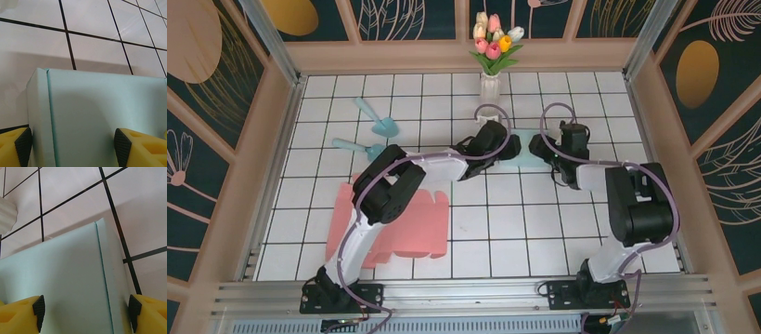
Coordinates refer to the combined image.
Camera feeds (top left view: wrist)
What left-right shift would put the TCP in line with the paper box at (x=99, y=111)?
1.9 cm right

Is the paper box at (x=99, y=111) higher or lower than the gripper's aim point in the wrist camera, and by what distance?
1.3 cm up

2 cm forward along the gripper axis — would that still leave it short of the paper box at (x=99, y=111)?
No

